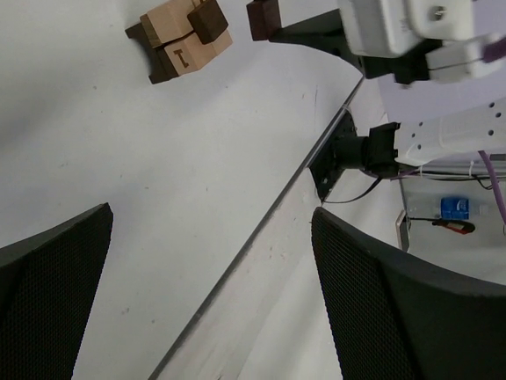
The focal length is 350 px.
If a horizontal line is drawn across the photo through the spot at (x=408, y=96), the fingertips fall below it.
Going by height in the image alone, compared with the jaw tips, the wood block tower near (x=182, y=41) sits higher.
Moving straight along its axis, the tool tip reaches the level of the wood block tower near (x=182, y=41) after 200 millimetres.
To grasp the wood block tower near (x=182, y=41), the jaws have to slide left.
